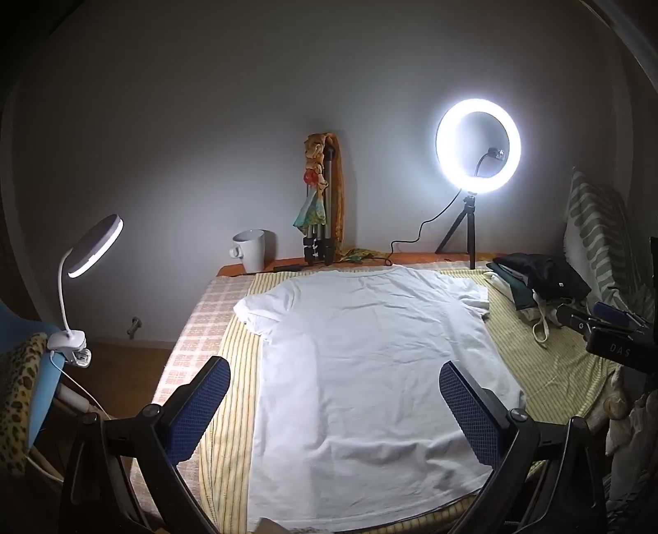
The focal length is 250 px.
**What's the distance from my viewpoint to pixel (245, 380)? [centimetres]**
34.3

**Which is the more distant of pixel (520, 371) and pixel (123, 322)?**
pixel (123, 322)

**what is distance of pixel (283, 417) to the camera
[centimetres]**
28.7

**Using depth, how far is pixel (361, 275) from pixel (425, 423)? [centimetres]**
37.8

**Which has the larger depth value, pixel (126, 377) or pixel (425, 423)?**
pixel (126, 377)

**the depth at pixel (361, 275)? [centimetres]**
58.8

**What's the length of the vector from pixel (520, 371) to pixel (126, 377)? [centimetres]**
121.0

